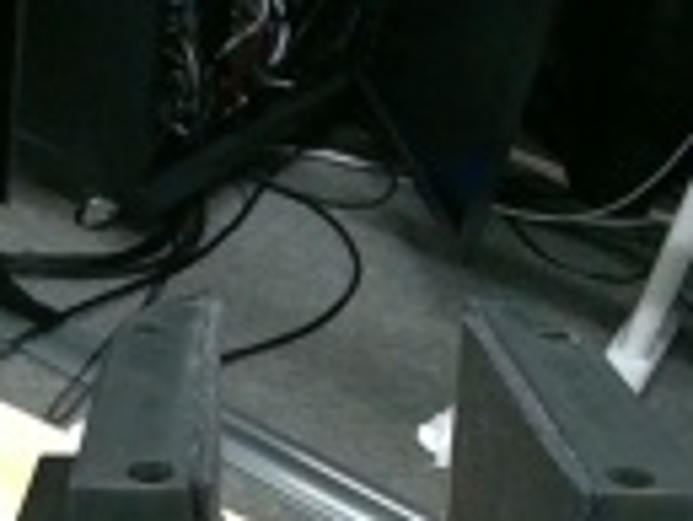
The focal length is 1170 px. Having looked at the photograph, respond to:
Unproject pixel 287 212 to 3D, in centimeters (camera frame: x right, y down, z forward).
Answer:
(-9.6, -7.2, 183.5)

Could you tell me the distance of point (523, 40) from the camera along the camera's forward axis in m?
1.447

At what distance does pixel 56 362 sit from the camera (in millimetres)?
1399

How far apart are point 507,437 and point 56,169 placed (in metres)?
1.616

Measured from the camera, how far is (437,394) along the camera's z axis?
152.3 centimetres

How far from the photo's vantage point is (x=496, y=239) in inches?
74.50

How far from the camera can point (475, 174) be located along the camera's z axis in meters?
1.556

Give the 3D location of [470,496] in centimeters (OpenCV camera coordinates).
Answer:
(1.1, 2.1, 10.3)

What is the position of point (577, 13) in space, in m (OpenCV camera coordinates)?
(0.353, -0.379, 1.887)

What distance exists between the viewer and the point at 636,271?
74.06 inches

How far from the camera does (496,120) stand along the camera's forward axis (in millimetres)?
1508

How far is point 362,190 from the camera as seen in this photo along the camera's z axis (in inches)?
76.55

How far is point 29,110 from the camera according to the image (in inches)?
63.70
